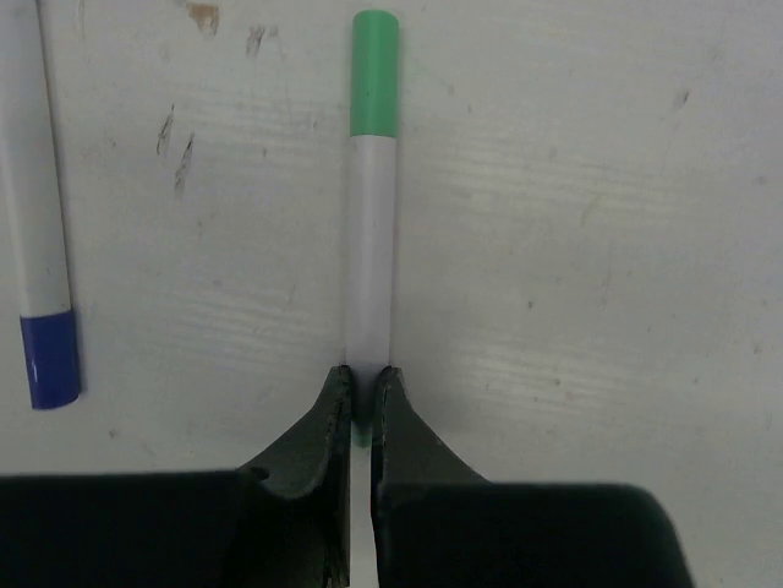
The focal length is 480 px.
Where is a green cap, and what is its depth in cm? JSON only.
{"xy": [376, 27], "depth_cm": 12.4}
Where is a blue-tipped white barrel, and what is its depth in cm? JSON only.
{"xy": [28, 170], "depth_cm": 13.5}
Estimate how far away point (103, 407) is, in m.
0.15
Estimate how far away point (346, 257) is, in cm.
14.3
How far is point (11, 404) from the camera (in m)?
0.15
